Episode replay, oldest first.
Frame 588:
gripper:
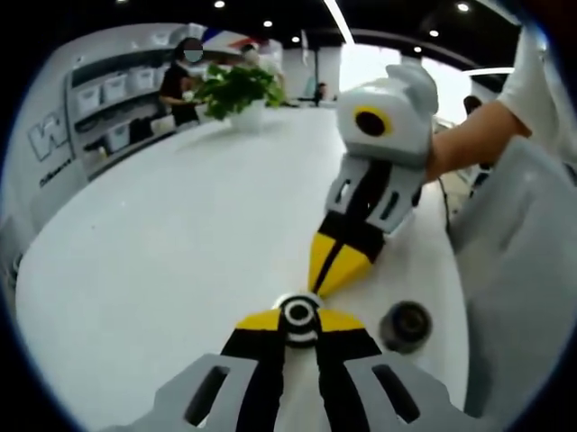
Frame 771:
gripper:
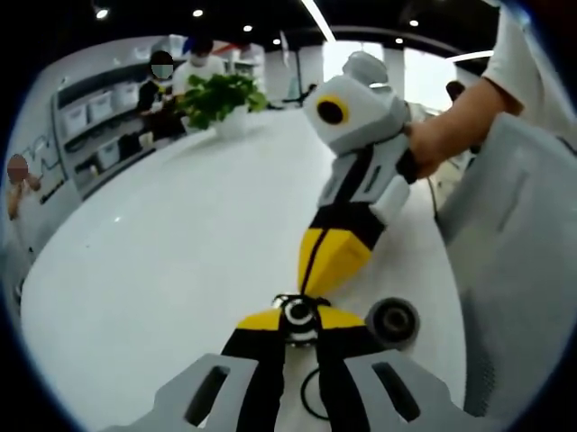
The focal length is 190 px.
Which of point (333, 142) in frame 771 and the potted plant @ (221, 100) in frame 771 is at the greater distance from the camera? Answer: The potted plant @ (221, 100) in frame 771.
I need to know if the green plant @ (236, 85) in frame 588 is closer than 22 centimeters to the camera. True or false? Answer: False.
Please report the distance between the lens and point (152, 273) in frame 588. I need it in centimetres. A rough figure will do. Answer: 17 centimeters.
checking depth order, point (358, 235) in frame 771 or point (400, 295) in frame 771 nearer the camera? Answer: Point (358, 235) in frame 771.
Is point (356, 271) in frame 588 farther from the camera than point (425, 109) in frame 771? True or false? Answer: False.
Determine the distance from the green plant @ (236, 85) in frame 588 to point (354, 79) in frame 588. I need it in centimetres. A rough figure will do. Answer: 482 centimeters.
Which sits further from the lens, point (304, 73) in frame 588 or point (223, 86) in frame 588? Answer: Point (304, 73) in frame 588.
